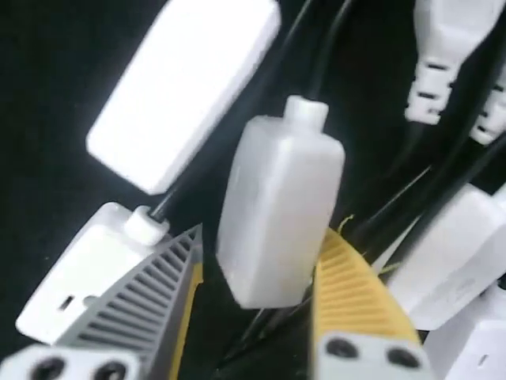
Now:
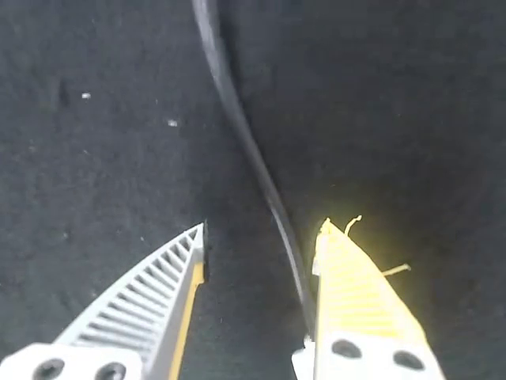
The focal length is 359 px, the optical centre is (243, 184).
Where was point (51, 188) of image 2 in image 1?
out of view
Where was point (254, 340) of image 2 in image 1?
out of view
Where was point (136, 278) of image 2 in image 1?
on the gripper
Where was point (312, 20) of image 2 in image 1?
out of view
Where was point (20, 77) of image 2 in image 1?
out of view
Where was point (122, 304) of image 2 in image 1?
on the gripper
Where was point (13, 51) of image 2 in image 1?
out of view
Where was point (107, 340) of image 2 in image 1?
on the gripper
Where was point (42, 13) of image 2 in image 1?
out of view
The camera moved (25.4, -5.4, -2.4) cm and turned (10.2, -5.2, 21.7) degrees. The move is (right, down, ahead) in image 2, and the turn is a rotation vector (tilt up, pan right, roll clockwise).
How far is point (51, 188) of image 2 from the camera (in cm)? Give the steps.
Same point in image 1: out of view, so can't triangulate
Depth by eye: about 12.6 cm
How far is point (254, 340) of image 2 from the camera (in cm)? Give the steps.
Same point in image 1: out of view, so can't triangulate
Depth by eye: about 15.0 cm
